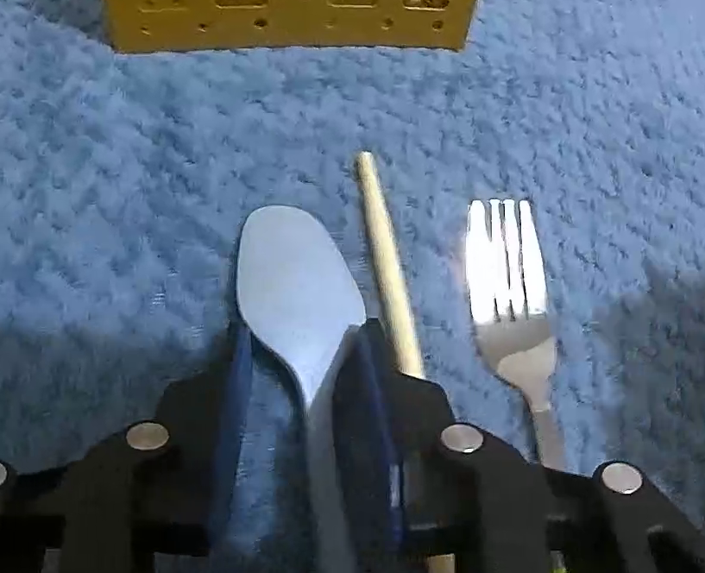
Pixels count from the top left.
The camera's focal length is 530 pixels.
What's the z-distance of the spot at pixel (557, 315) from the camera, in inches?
Depth: 5.9 inches.
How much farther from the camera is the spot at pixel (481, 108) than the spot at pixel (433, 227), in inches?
Roughly 1.3 inches farther from the camera.
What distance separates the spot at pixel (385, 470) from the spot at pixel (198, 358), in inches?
Around 2.6 inches, point to point.
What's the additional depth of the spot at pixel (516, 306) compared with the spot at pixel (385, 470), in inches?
About 2.7 inches.
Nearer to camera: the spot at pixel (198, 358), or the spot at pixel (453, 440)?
The spot at pixel (453, 440), it seems.
